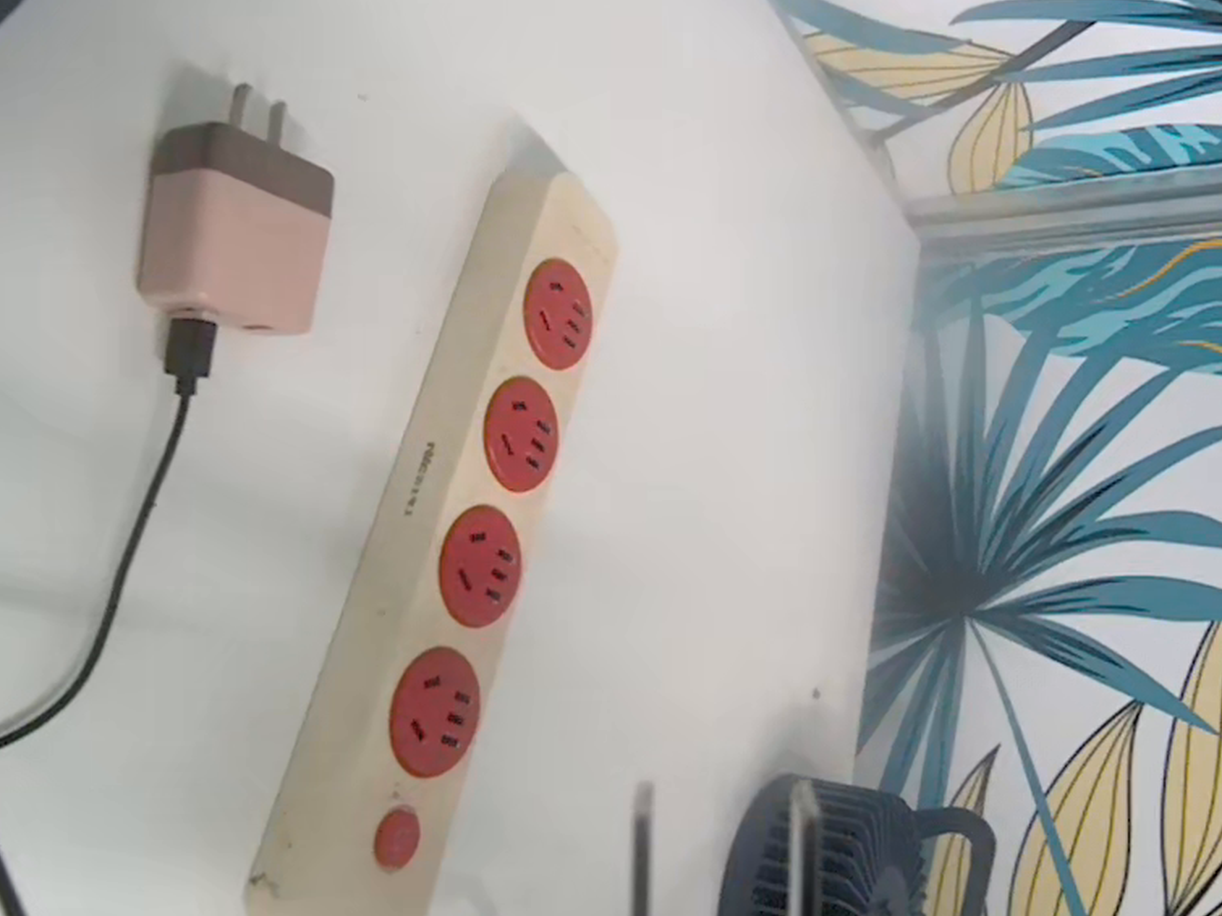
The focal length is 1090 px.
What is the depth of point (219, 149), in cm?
28.0
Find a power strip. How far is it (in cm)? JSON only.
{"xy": [363, 811], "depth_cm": 31.5}
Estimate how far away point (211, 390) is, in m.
0.306
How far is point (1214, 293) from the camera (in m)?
0.727
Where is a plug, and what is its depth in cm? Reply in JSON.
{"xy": [245, 204], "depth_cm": 28.6}
